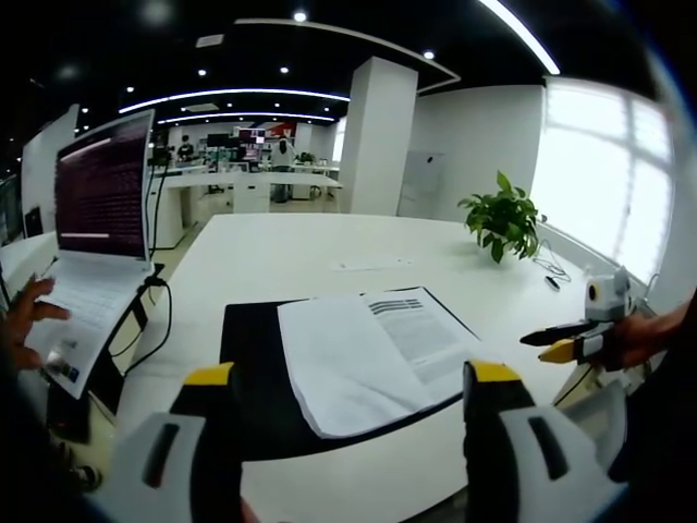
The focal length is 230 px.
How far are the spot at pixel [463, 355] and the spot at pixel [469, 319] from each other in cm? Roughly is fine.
15 cm
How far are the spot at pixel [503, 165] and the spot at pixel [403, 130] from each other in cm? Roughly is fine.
141 cm
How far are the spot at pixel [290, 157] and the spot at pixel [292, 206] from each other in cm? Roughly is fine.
103 cm
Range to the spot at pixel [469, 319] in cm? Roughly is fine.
49 cm
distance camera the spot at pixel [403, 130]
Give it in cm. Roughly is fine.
272 cm
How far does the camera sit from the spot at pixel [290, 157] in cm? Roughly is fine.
422 cm
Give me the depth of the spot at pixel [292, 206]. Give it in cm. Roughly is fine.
446 cm
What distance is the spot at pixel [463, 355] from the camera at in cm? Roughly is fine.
36 cm
